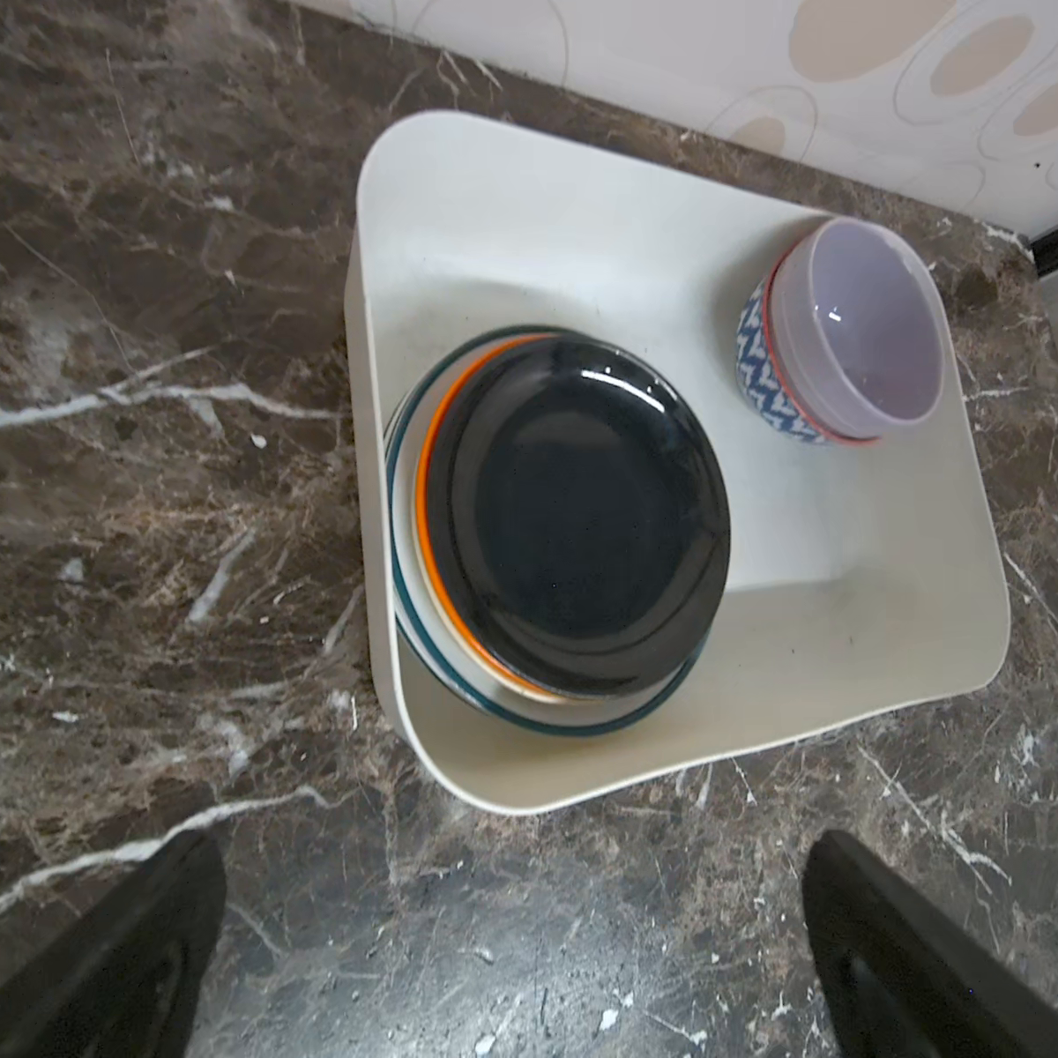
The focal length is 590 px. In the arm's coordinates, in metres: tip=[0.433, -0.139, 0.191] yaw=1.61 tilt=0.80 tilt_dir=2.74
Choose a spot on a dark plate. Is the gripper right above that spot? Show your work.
Dark plate: at (588, 523)
Where the gripper would land: (334, 757)
Error right in the image ≈ 0.099 m
Error up in the image ≈ 0.094 m
Image right, in the arm's axes = (cos(yaw), sin(yaw)) = (cos(1.61), sin(1.61)) = (-0.039, 0.999)
Image up, in the arm's axes = (-sin(yaw), cos(yaw)) = (-0.999, -0.039)
Move = error right × image right + error up × image up = 0.099 × (-0.039, 0.999) + 0.094 × (-0.999, -0.039) = (-0.098, 0.095) m
New position = tip + move = (0.433, -0.139) + (-0.098, 0.095) = (0.335, -0.044) m
Distance to move = √((-0.098)² + 0.095²) = 0.136 m
Lined up (within 0.02 m)? 0.136 ≥ 0.02, so no
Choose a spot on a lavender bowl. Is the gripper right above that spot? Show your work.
Lavender bowl: at (855, 338)
Where the gripper would land: (334, 757)
Error right in the image ≈ 0.291 m
Error up in the image ≈ 0.223 m
Image right, in the arm's axes = (cos(yaw), sin(yaw)) = (cos(1.61), sin(1.61)) = (-0.039, 0.999)
Image up, in the arm's axes = (-sin(yaw), cos(yaw)) = (-0.999, -0.039)
Move = error right × image right + error up × image up = 0.291 × (-0.039, 0.999) + 0.223 × (-0.999, -0.039) = (-0.234, 0.282) m
New position = tip + move = (0.433, -0.139) + (-0.234, 0.282) = (0.199, 0.143) m
Distance to move = √((-0.234)² + 0.282²) = 0.366 m
Lined up (within 0.02 m)? 0.366 ≥ 0.02, so no
